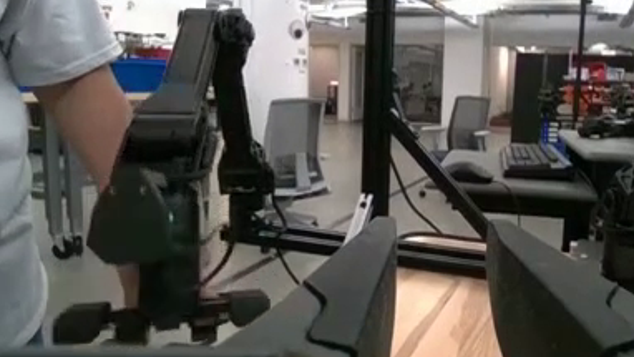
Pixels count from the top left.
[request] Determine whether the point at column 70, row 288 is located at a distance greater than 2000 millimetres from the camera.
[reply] Yes
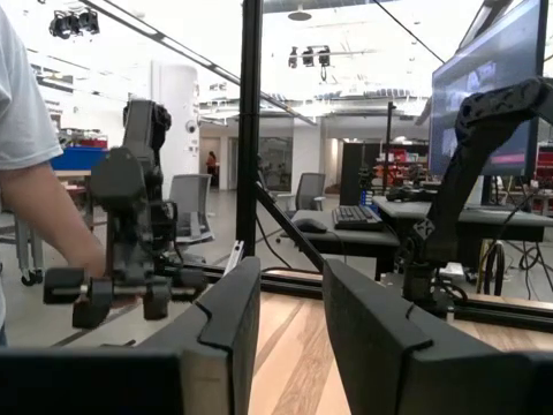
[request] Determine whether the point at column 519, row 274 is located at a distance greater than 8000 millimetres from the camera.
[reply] No
